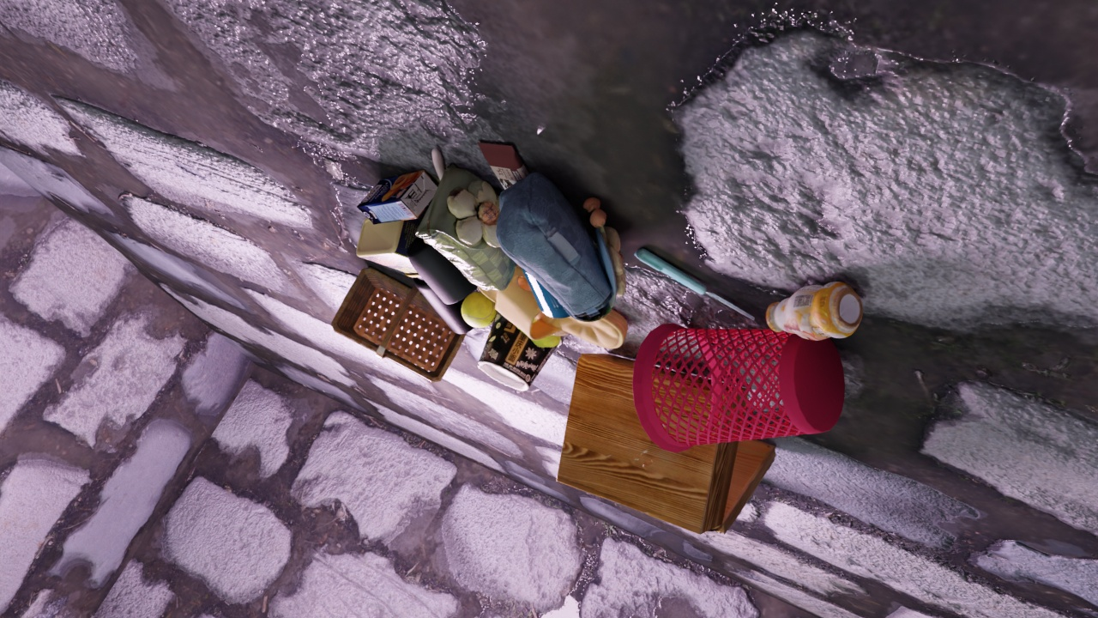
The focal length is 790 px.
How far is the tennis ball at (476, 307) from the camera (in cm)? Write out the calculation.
Edge pixels: (460, 312), (496, 312)
Physical span parallel to the image plane ≈ 6.5 cm
Span in the image = 496 - 460 = 36 px
Distance from the camera = focal length × physical span / span in the image = 790 × 6.5 / 36 = 142.6 cm
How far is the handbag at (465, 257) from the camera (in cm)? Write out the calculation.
Edge pixels: (432, 198), (515, 269)
Physical span parallel to the image plane ≈ 14.8 cm
Span in the image = √((515 - 432)² + (269 - 198)²) = 109 px
Distance from the camera = focal length × physical span / span in the image = 790 × 14.8 / 109 = 107.3 cm
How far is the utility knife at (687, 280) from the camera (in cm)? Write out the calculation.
Edge pixels: (636, 250), (753, 321)
Physical span parallel to the image plane ≈ 17.7 cm
Span in the image = √((753 - 636)² + (321 - 250)²) = 137 px
Distance from the camera = focal length × physical span / span in the image = 790 × 17.7 / 137 = 102.1 cm
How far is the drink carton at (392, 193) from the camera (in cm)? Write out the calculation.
Edge pixels: (357, 206), (437, 187)
Physical span parallel to the image plane ≈ 11.9 cm
Span in the image = √((437 - 357)² + (206 - 187)²) = 82 px
Distance from the camera = focal length × physical span / span in the image = 790 × 11.9 / 82 = 114.6 cm
